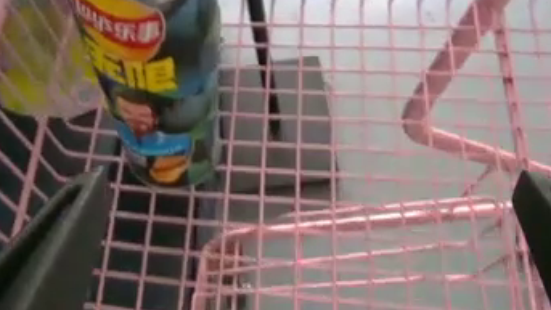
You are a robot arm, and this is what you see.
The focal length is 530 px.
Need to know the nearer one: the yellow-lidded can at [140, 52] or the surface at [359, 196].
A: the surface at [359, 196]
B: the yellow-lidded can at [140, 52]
B
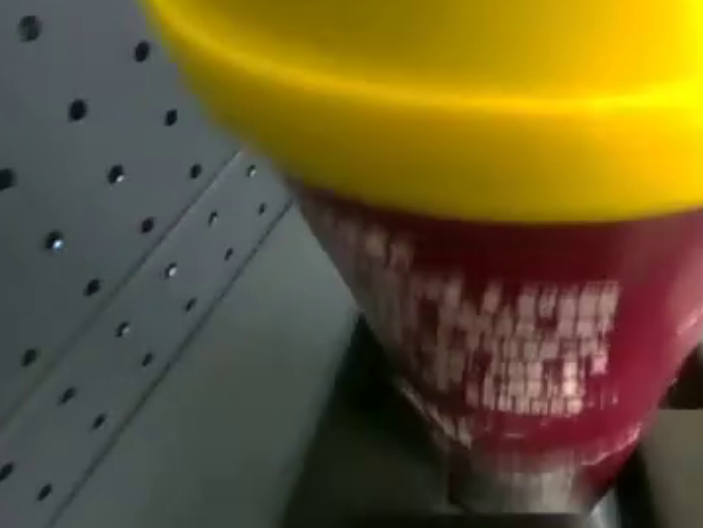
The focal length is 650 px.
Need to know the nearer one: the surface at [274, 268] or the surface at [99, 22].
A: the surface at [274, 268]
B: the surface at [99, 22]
B
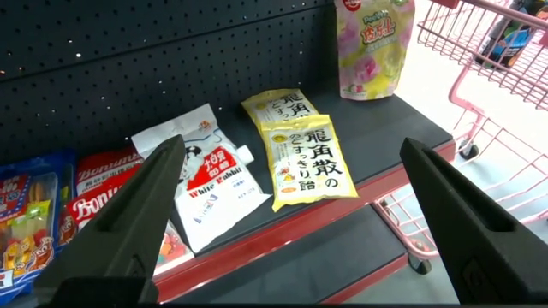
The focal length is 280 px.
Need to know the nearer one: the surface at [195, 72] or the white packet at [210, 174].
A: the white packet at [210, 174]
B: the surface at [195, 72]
A
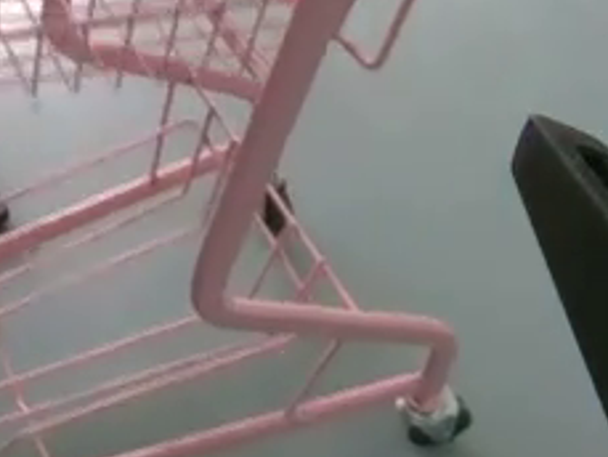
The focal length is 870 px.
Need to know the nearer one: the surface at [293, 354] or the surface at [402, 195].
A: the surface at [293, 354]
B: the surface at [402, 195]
A
